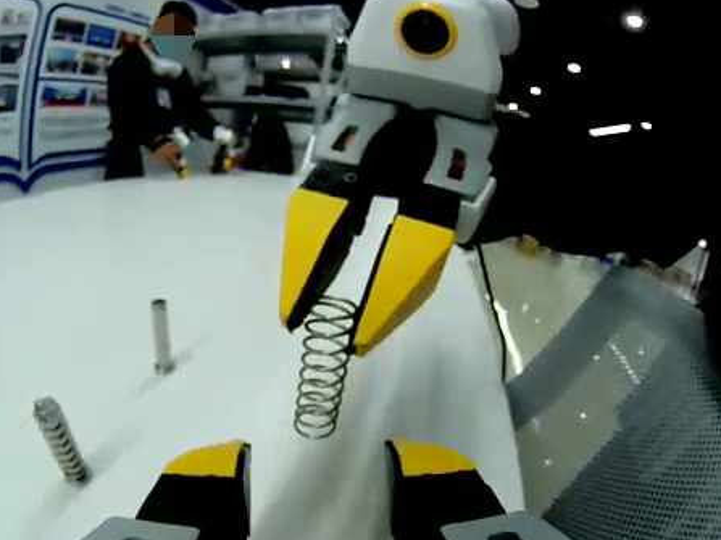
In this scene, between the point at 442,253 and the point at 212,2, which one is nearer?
the point at 442,253

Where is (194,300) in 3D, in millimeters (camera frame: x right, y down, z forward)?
(-172, 32, 326)

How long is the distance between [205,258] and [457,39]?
1.359 ft

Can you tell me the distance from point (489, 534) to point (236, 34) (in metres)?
2.862

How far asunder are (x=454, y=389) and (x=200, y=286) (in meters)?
0.289

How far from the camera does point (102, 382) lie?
7.15 inches

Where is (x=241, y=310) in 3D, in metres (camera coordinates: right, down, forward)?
(-0.120, 0.041, 0.329)

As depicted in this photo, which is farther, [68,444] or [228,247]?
[228,247]

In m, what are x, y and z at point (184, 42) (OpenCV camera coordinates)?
(-0.765, -1.079, 1.177)

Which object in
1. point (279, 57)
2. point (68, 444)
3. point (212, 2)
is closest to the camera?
point (68, 444)

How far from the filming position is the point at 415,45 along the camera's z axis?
0.427 feet

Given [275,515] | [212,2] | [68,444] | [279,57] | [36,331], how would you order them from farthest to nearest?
[279,57] → [212,2] → [36,331] → [275,515] → [68,444]

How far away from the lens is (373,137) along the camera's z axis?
14.7 centimetres

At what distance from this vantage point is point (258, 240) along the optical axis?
55.5cm

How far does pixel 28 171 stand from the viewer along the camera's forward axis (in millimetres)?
1250

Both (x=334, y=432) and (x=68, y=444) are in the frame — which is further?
(x=334, y=432)

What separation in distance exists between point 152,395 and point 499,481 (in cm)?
24.3

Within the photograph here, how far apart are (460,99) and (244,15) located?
2.809 metres

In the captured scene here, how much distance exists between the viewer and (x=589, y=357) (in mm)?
241

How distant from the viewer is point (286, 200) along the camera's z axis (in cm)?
98.1

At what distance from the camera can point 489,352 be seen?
1.150 ft

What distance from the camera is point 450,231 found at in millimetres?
111

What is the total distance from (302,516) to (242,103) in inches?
103.68
